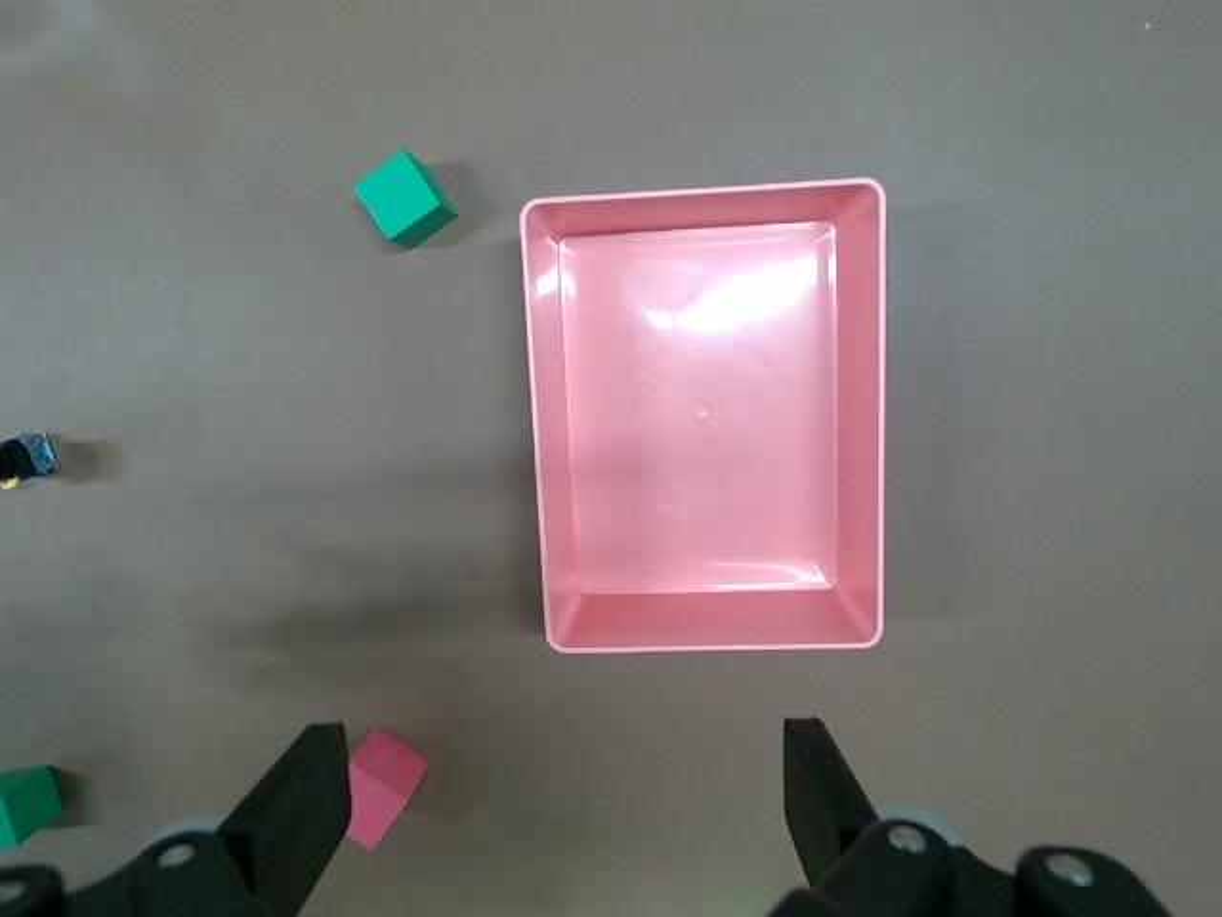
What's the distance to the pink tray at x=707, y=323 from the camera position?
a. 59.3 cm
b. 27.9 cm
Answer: a.
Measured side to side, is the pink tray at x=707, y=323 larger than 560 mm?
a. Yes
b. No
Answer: b.
